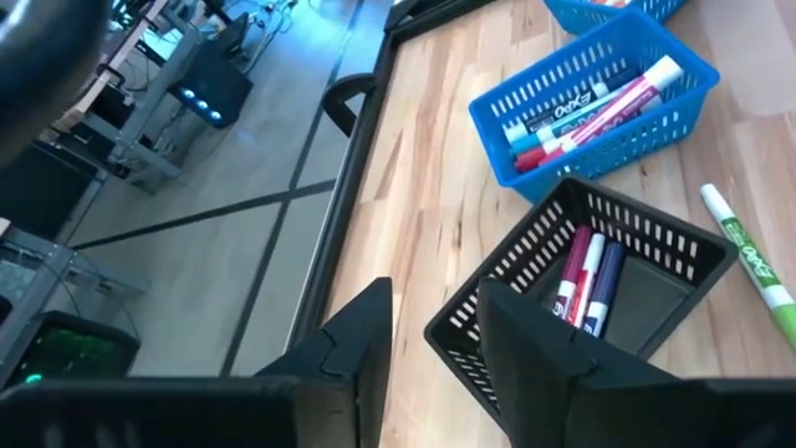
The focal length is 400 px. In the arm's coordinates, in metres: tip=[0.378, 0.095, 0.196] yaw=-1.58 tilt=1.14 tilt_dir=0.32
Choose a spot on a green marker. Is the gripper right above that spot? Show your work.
Green marker: at (766, 281)
Spot straight below the gripper: (616, 435)
Error right in the image ≈ 0.102 m
Error up in the image ≈ 0.064 m
Image right, in the arm's axes = (cos(yaw), sin(yaw)) = (cos(-1.58), sin(-1.58)) = (-0.009, -1.000)
Image up, in the arm's axes = (-sin(yaw), cos(yaw)) = (1.000, -0.009)
Move = error right · image right + error up · image up = 0.102 · (-0.009, -1.000) + 0.064 · (1.000, -0.009) = (0.063, -0.103) m
Goal = tip + move = (0.378, 0.095) + (0.063, -0.103) = (0.441, -0.008) m
Distance to move = √(0.063² + (-0.103)²) = 0.121 m
Lined up (within 0.02 m)? 0.121 ≥ 0.02, so no
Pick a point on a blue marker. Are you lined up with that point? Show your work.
Blue marker: at (603, 291)
Spot straight below the gripper: (616, 435)
Error right in the image ≈ 0.021 m (measured in the arm's xy plane; from this camera angle, the point appears left of the landing spot)
Error up in the image ≈ 0.082 m
Image right, in the arm's axes = (cos(yaw), sin(yaw)) = (cos(-1.58), sin(-1.58)) = (-0.009, -1.000)
Image up, in the arm's axes = (-sin(yaw), cos(yaw)) = (1.000, -0.009)
Move = error right · image right + error up · image up = 0.021 · (-0.009, -1.000) + 0.082 · (1.000, -0.009) = (0.082, -0.022) m
Goal = tip + move = (0.378, 0.095) + (0.082, -0.022) = (0.460, 0.073) m
Distance to move = √(0.082² + (-0.022)²) = 0.085 m
Lined up (within 0.02 m)? 0.085 ≥ 0.02, so no
